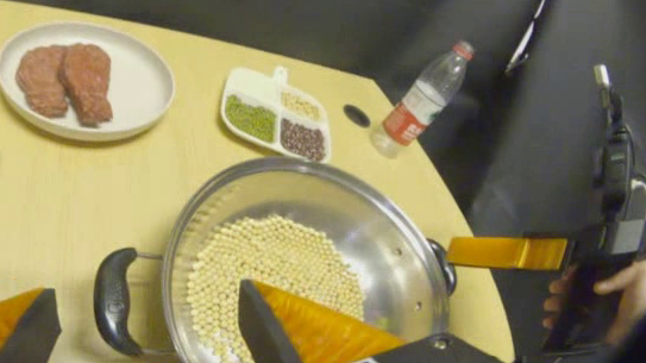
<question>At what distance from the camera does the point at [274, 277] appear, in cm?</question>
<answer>about 33.7cm</answer>
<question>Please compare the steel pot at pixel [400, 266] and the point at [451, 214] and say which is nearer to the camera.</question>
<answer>the steel pot at pixel [400, 266]</answer>
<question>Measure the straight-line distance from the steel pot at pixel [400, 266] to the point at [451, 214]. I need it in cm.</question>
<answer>about 29.5cm</answer>
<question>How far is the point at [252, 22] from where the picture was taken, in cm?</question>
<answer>about 63.7cm</answer>
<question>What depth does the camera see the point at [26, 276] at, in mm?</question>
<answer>about 207mm</answer>
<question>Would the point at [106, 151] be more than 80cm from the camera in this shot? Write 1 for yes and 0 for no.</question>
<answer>0</answer>
